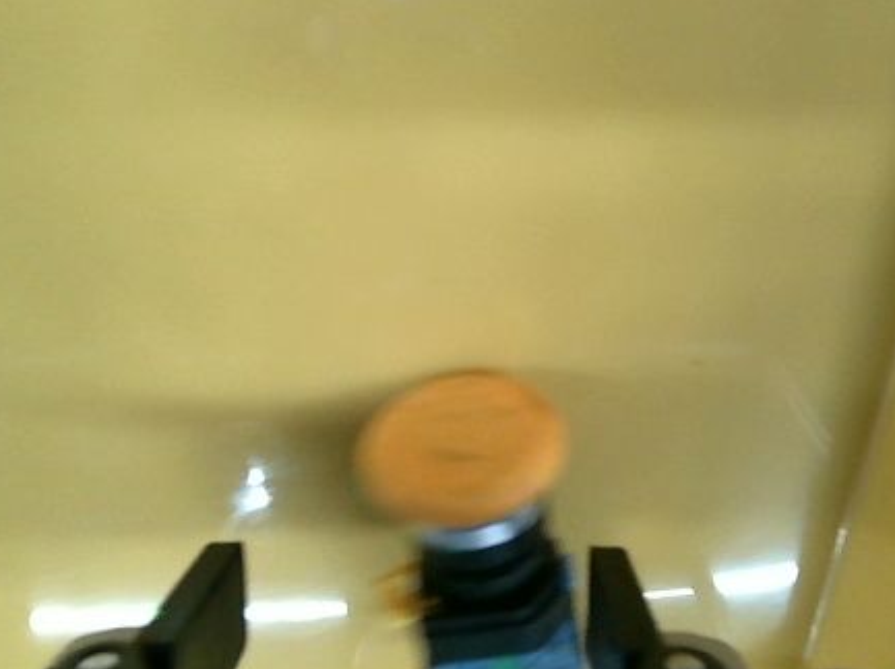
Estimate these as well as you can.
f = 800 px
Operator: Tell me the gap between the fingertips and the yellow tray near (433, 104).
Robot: 9.6 cm
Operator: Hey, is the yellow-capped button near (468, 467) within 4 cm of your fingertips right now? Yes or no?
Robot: yes
